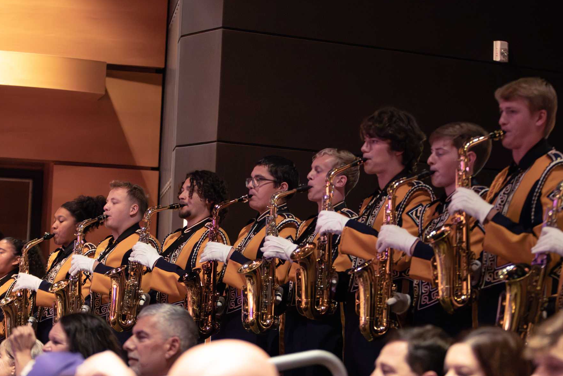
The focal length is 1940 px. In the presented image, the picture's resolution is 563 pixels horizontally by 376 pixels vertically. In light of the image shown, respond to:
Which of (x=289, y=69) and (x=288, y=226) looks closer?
(x=288, y=226)

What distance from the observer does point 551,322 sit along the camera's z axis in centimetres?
424

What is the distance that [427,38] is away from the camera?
13.0 metres

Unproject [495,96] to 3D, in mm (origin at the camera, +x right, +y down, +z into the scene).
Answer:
(811, -346, 7354)

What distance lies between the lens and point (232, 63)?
1235 centimetres

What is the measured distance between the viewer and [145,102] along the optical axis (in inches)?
619

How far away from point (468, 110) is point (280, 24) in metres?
1.49

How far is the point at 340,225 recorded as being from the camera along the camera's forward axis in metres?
8.00

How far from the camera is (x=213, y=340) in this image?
10.2 m

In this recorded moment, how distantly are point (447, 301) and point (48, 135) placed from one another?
352 inches

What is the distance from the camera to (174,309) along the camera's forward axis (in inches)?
278

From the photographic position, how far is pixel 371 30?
1283 centimetres

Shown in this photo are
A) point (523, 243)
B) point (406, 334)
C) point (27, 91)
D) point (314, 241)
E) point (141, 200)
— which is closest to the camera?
point (406, 334)

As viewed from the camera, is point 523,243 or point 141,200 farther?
point 141,200

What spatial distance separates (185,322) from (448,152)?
4.85 ft

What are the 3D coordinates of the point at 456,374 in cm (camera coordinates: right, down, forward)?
(43, 46, 478)

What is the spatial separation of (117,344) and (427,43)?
21.3 feet

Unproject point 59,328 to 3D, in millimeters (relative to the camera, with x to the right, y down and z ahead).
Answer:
(-771, 487, 6724)

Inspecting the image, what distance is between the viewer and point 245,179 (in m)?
12.3

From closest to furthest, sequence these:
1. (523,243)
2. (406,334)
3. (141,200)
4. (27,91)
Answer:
(406,334)
(523,243)
(141,200)
(27,91)

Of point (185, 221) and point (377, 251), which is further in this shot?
point (185, 221)

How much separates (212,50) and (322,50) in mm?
725

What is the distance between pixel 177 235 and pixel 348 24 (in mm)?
2535
